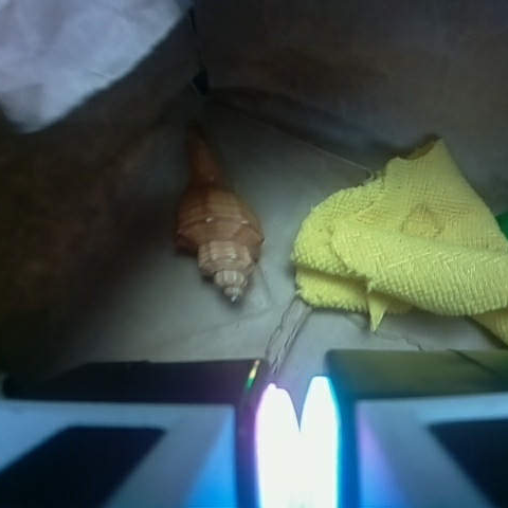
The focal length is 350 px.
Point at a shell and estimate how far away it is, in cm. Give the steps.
Pixel: (219, 230)
Opposite edges: (175, 238), (238, 197)
Span in pixels = √((238 − 175)² + (238 − 197)²) = 75 px
Real span ≈ 3.0 cm
Depth = focal length × real span ÷ span in pixels = 350 × 3.0 ÷ 75 = 14.0 cm
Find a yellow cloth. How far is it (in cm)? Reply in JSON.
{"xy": [405, 240], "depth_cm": 12.8}
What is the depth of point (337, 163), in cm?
16.3
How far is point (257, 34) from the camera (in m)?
0.139
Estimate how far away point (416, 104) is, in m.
0.140
